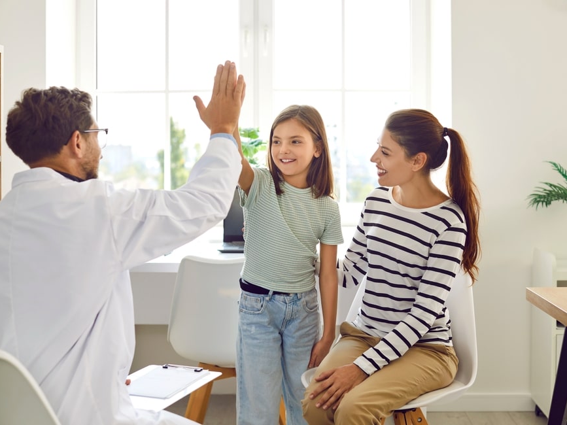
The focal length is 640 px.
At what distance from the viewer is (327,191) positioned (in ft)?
6.13

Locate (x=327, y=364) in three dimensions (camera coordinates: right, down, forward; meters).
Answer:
(0.12, 0.40, 1.71)

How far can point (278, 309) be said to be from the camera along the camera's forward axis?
5.76 feet

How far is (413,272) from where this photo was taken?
174 centimetres

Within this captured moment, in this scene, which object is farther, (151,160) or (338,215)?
(151,160)

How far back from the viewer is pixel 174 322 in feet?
7.01

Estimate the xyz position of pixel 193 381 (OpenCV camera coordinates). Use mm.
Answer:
(-206, 388, 1476)

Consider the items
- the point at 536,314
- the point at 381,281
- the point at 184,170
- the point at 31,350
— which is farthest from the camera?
the point at 184,170

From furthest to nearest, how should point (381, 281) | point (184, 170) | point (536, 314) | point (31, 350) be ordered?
1. point (184, 170)
2. point (536, 314)
3. point (381, 281)
4. point (31, 350)

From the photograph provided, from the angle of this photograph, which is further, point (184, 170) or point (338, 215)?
point (184, 170)

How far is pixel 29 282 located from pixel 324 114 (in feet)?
7.54

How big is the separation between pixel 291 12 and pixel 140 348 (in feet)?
5.93

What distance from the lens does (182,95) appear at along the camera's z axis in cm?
325

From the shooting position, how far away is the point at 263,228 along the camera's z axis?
1.80 metres

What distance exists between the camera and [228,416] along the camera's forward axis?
2.83 m

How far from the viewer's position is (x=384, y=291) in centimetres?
177

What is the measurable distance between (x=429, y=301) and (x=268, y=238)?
0.47 m

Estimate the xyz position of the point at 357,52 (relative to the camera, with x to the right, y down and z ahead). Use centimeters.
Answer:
(37, -81, 324)

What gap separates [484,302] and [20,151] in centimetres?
216

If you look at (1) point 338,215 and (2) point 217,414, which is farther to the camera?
(2) point 217,414

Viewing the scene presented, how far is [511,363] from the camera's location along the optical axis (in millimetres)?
2851

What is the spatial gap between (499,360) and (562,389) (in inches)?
45.4

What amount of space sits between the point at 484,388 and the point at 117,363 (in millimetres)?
2119
